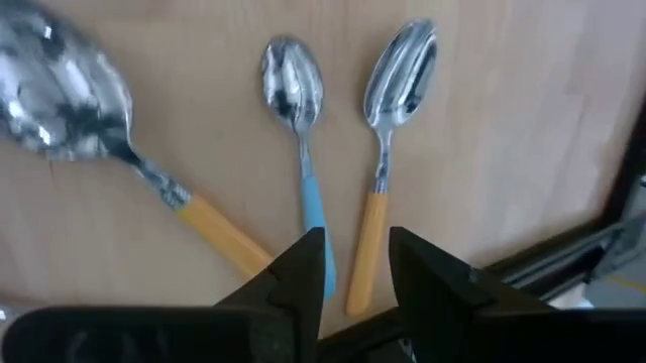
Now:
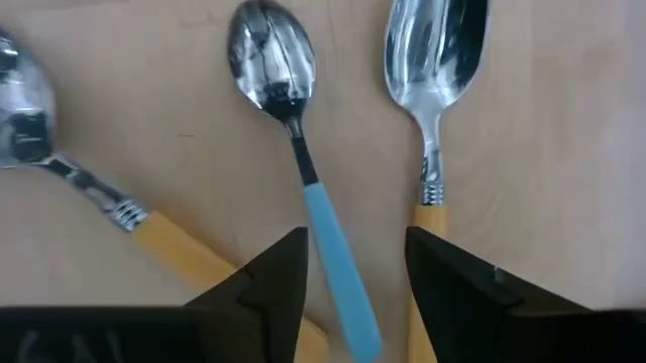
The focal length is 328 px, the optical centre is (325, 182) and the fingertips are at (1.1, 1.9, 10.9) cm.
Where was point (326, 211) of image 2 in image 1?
[315, 196]
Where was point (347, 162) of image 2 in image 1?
[329, 160]
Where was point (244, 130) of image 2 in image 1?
[263, 130]
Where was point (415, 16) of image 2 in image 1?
[391, 72]
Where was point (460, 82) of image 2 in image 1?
[409, 110]
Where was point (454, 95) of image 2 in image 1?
[403, 117]
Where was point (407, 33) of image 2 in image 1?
[384, 81]
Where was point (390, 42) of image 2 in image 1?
[372, 85]
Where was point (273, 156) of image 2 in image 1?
[280, 151]
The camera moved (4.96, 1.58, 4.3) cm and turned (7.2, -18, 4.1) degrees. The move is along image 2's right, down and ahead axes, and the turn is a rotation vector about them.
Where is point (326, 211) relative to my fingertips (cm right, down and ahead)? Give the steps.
Match in image 1: (315, 196)
Lens distortion: small
Corrected for the turn = (315, 196) rotated by (-7.2, 18, -4.1) degrees = (424, 236)
Parallax in x = 424 - 326 = 98 px
Pixels from centre = 424 - 325 = 99 px
Depth = (focal length · move right - pixels from centre · move ahead) / parallax = (328 · 4.96 - 99 · 4.3) / 98 = (1626.88 - 425.7) / 98 = 1201.18 / 98 = 12.3 cm
Right of the camera = (x - centre x) · depth / focal length = (326 - 325) · 12.3 / 328 = 0.0 cm
Down from the camera = (y - centre y) · depth / focal length = (211 - 182) · 12.3 / 328 = 1.1 cm
Offset = (right, down, depth) - fingertips = (0.0, 1.1, 12.3) - (1.1, 1.9, 10.9) = (-1.1, -0.8, 1.4) cm
Would closing now pinch that exact spot? maybe
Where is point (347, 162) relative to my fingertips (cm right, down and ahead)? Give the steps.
Match in image 1: (329, 160)
Lens distortion: small
Corrected for the turn = (329, 160) rotated by (-7.2, 18, -4.1) degrees = (436, 197)
Parallax in x = 436 - 347 = 89 px
Pixels from centre = 436 - 325 = 111 px
Depth = (focal length · move right - pixels from centre · move ahead) / parallax = (328 · 4.96 - 111 · 4.3) / 89 = (1626.88 - 477.3) / 89 = 1149.58 / 89 = 12.9 cm
Right of the camera = (x - centre x) · depth / focal length = (347 - 325) · 12.9 / 328 = 0.9 cm
Down from the camera = (y - centre y) · depth / focal length = (162 - 182) · 12.9 / 328 = -0.8 cm
Offset = (right, down, depth) - fingertips = (0.9, -0.8, 12.9) - (1.1, 1.9, 10.9) = (-0.2, -2.7, 2.0) cm
Would closing now pinch that exact spot? no
